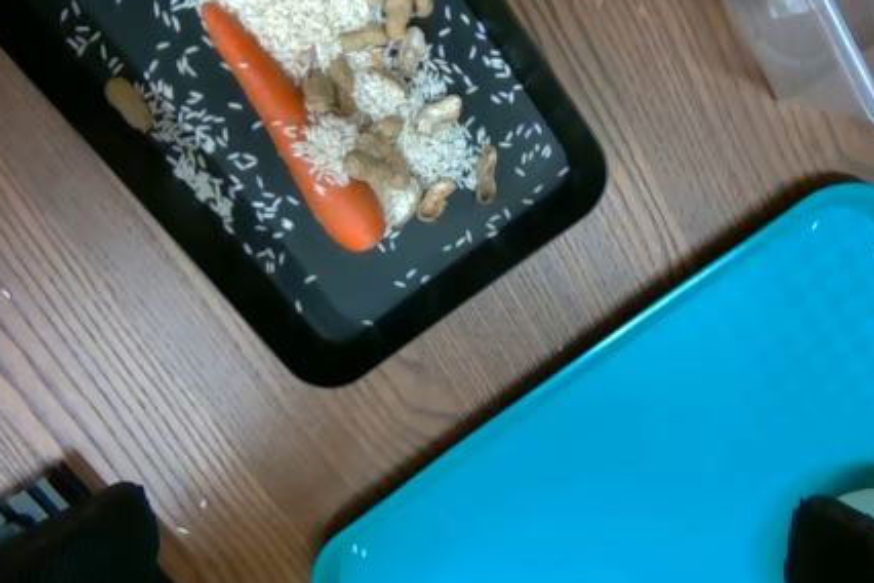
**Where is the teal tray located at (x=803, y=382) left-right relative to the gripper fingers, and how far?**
7.8 inches right

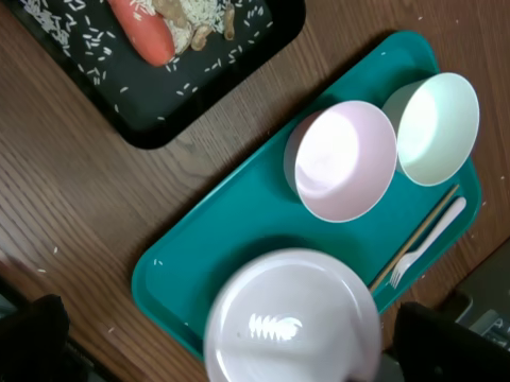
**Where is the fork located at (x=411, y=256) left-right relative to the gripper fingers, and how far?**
9.7 inches right

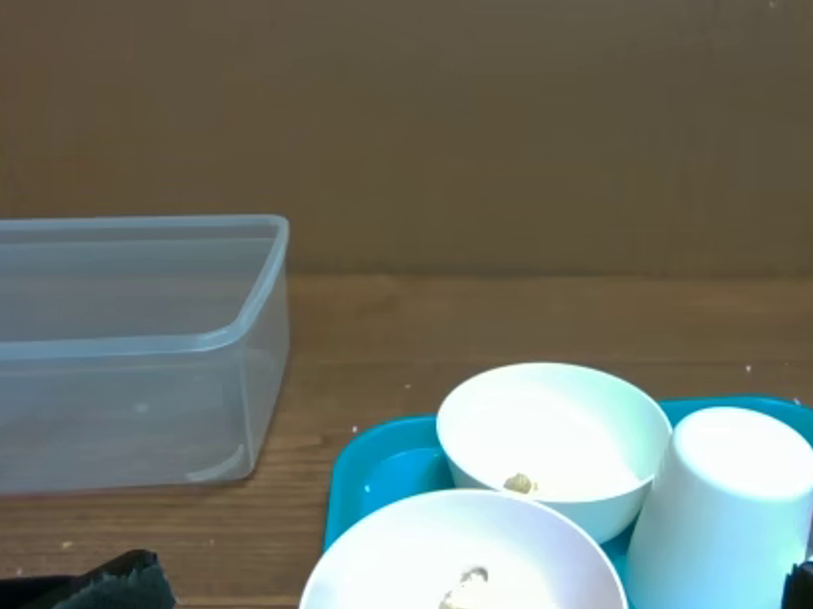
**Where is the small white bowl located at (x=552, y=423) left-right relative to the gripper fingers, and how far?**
1.7 inches right

